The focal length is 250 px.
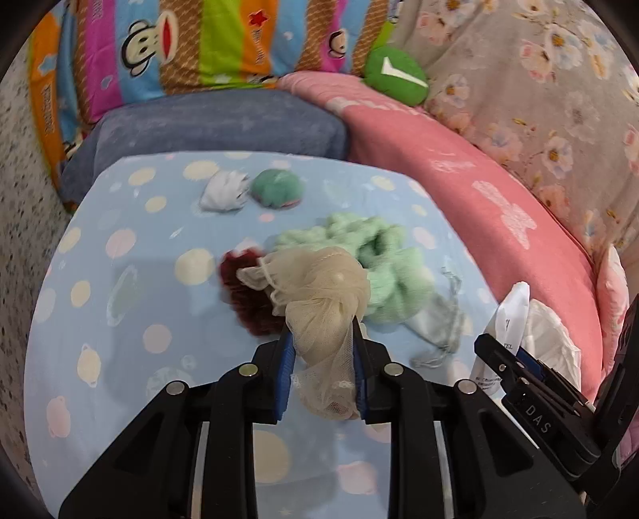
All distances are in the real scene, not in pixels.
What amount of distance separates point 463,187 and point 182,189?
566 millimetres

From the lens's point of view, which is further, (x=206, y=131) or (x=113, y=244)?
(x=206, y=131)

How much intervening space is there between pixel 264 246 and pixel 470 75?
120.2 centimetres

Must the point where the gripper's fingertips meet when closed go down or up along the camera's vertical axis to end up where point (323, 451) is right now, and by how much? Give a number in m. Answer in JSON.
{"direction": "down", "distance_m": 0.128}

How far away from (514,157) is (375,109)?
2.269ft

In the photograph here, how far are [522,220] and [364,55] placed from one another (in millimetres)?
1011

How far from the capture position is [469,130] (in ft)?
3.005

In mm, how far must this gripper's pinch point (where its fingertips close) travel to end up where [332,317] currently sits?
17

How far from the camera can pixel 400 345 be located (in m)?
0.244

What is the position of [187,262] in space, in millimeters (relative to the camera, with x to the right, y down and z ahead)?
(-146, 4, 243)

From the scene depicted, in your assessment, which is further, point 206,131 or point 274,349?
point 206,131

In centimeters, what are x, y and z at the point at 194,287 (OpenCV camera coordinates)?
(-12.8, 2.9, 22.7)

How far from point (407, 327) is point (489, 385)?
122 millimetres

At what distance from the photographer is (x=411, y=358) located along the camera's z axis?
237 millimetres

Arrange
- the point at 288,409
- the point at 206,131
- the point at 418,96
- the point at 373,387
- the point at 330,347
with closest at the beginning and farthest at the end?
the point at 373,387 → the point at 330,347 → the point at 288,409 → the point at 206,131 → the point at 418,96

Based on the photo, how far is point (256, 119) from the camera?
55.5 cm

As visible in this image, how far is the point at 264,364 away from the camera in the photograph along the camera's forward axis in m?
0.083

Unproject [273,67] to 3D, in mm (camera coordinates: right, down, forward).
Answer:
(-180, -736, 722)

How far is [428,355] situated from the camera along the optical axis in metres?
0.244

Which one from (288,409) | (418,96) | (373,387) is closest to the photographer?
(373,387)

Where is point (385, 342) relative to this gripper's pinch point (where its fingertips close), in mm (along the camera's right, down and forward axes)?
(69, 53, 113)

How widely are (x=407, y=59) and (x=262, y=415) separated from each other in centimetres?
141.1

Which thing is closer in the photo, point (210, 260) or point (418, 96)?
point (210, 260)

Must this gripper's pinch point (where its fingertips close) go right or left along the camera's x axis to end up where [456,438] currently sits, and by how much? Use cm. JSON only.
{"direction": "right", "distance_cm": 4.1}

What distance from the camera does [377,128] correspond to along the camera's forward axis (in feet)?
1.987

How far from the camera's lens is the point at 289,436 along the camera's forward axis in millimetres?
165

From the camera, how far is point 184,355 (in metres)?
0.184
